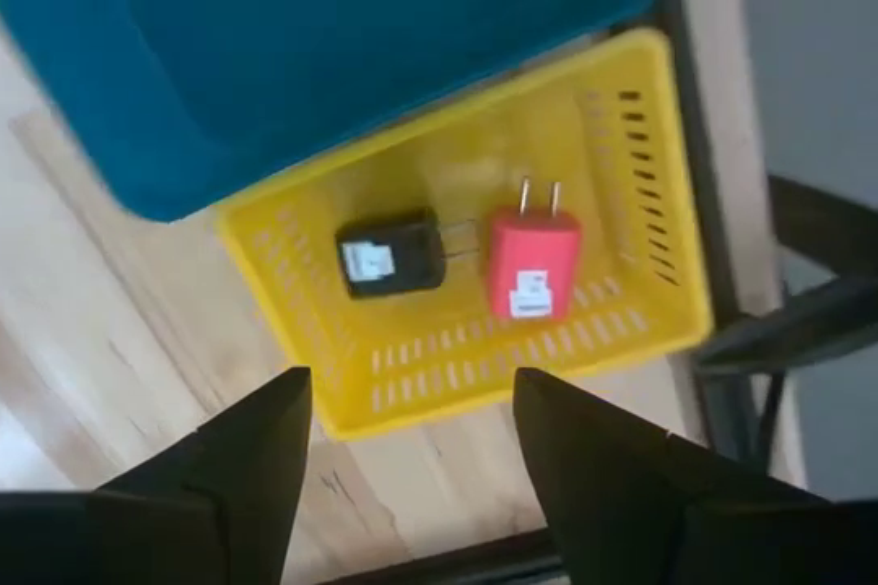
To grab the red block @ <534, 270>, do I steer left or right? right
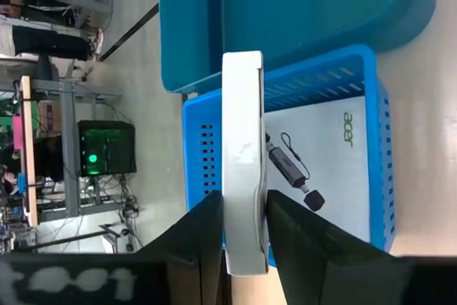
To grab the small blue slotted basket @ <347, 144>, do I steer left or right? right
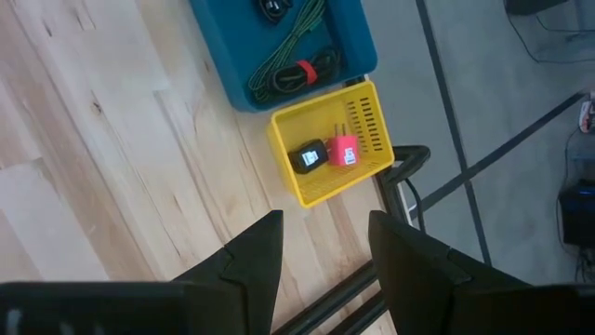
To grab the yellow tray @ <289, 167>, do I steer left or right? left
